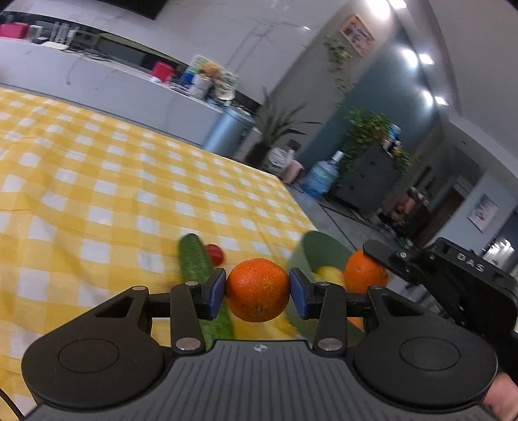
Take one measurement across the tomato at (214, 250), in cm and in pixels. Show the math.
Actual size ~ 2.7 cm
Edge pixels: (210, 243), (221, 263)
Size in pixels = sqrt((221 - 210)**2 + (263 - 243)**2) = 23 px
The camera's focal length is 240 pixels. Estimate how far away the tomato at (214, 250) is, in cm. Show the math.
Distance = focal length * actual size / size in pixels = 240 * 2.7 / 23 = 28.2 cm
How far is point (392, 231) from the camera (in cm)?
424.0
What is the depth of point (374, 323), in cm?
7.3
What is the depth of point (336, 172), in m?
2.402
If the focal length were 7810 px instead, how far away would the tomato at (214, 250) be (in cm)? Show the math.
Distance = focal length * actual size / size in pixels = 7810 * 2.7 / 23 = 916.8 cm
